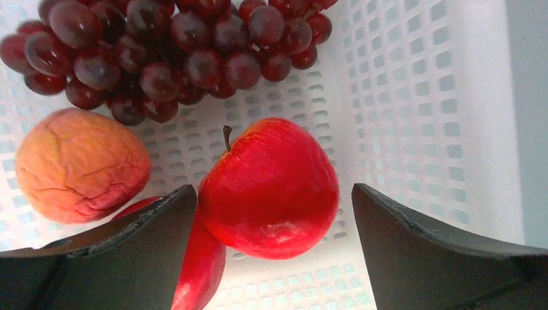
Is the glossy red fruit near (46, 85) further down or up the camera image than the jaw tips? The glossy red fruit near (46, 85) is further up in the camera image.
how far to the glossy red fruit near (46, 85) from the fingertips 5.7 inches, roughly.
